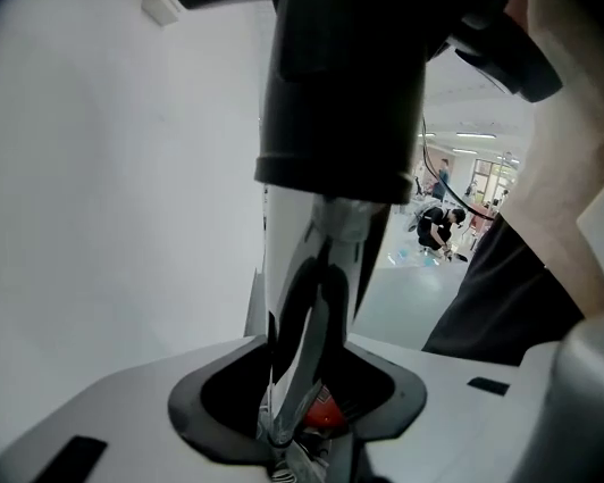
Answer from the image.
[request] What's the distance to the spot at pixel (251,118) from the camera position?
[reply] ~1.306 metres
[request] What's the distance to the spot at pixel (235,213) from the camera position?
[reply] ~0.900 metres
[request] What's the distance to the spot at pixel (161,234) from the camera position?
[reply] ~0.290 metres
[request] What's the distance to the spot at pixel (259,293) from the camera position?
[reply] ~1.330 metres
